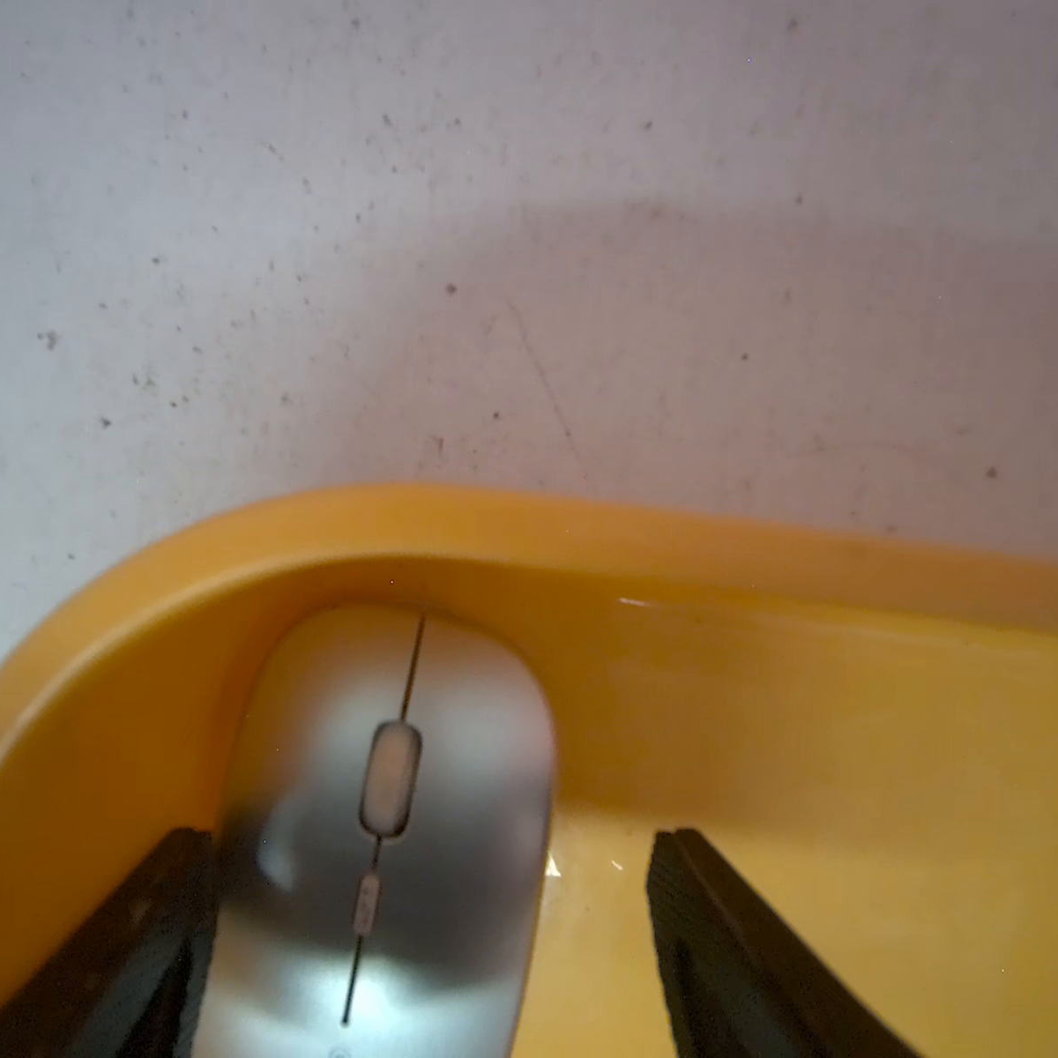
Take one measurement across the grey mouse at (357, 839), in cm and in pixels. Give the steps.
Physical size: about 5.0 cm
Edge pixels: (221, 823), (544, 863)
Size in pixels = sqrt((544 - 221)^2 + (863 - 823)^2) = 325 px
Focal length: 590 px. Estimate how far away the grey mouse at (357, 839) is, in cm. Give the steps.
Distance from the camera = focal length * physical size / size in pixels = 590 * 5.0 / 325 = 9.1 cm
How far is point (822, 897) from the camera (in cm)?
11.9
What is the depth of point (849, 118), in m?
0.109
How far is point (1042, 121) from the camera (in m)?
0.108
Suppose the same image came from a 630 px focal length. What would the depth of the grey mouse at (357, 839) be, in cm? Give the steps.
Distance from the camera = focal length * physical size / size in pixels = 630 * 5.0 / 325 = 9.7 cm
